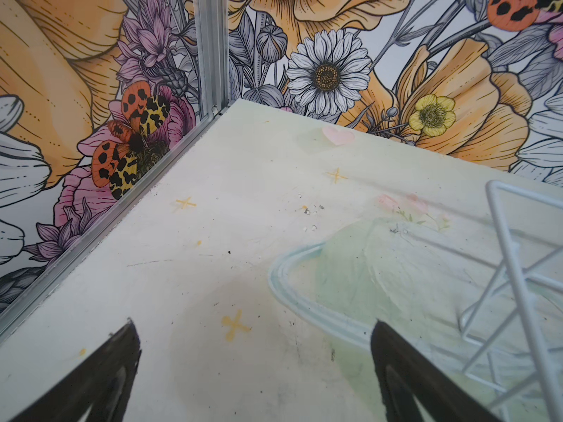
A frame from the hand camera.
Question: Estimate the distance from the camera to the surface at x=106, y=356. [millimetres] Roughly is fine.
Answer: Estimated at 71 millimeters.

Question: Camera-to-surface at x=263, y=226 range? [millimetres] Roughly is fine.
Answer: The camera is 257 millimeters from the surface at x=263, y=226.

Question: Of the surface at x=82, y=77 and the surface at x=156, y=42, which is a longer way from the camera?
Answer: It would be the surface at x=156, y=42.

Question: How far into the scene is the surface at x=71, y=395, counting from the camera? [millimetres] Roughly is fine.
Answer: Depth: 57 millimeters.

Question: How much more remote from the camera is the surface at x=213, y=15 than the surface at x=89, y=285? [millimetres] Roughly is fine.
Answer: About 156 millimeters further away.

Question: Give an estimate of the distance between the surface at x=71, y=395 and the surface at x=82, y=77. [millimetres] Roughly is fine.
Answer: Somewhere around 266 millimeters.

